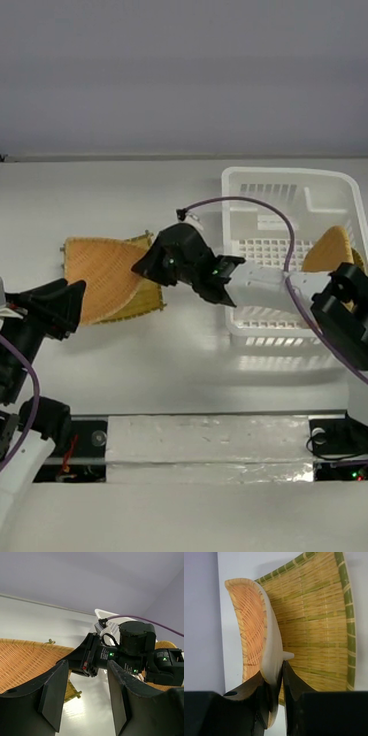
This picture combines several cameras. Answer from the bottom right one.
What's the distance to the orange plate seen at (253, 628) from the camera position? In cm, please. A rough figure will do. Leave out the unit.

25

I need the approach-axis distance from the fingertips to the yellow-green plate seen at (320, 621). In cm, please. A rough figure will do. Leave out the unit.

6

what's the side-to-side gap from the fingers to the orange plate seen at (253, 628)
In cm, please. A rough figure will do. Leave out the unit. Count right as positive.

-4

